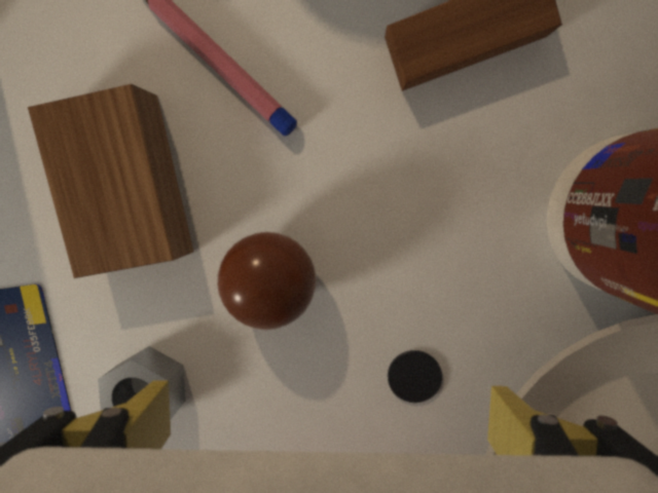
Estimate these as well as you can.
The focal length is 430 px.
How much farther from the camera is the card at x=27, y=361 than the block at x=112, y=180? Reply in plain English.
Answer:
Depth-wise, the card at x=27, y=361 exceeds the block at x=112, y=180 by 3.8cm.
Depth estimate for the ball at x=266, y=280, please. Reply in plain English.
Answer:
From where the picture was taken, the ball at x=266, y=280 is about 15.5cm away.
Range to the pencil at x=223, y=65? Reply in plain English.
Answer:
The camera sees the pencil at x=223, y=65 at a depth of 17.6cm.
